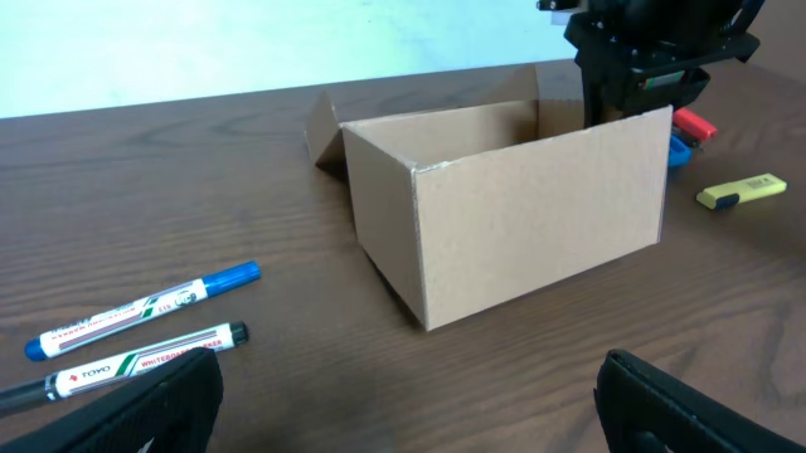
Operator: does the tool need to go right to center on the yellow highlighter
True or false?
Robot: True.
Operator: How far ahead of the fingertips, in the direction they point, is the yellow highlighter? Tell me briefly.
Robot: Estimated 12.1 in.
